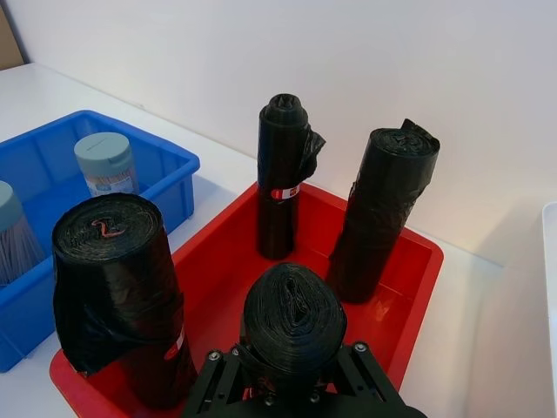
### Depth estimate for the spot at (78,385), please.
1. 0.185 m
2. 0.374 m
1. 0.185 m

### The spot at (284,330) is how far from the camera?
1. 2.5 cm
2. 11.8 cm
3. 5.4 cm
2. 11.8 cm

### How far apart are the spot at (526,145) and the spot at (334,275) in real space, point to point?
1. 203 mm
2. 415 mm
1. 203 mm

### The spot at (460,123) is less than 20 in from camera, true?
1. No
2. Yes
2. Yes

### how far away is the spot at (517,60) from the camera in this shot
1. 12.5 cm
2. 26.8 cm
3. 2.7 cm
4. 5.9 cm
2. 26.8 cm

